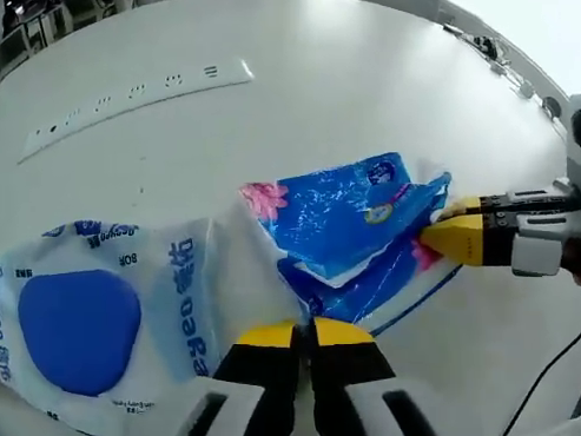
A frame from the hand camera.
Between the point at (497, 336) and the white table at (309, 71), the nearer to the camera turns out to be the point at (497, 336).
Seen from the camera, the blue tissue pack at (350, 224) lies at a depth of 15 cm.
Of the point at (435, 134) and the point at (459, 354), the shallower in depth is the point at (459, 354).
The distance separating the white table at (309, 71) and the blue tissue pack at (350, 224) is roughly 20 cm.
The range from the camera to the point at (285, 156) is 18 cm.
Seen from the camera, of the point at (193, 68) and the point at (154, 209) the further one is the point at (193, 68).
